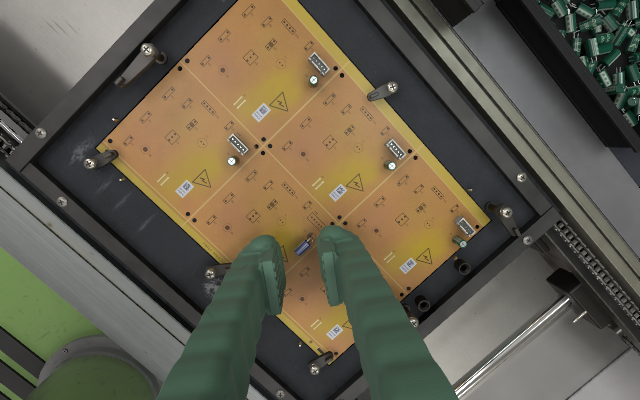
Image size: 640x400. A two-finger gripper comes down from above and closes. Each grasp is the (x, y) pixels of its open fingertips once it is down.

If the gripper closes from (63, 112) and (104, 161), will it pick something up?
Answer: No

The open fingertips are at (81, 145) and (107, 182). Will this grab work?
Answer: Yes

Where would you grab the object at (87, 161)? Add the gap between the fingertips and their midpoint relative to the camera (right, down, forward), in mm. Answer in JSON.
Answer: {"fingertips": [[89, 139], [116, 178]], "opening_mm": 31, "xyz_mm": [-149, -28, 242]}

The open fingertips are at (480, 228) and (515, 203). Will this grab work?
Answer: Yes

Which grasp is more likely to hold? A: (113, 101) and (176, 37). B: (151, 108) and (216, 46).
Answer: A

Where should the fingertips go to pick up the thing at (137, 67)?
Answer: [[127, 50], [163, 89]]

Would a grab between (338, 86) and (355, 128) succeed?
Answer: No

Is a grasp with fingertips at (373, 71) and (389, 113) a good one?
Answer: Yes

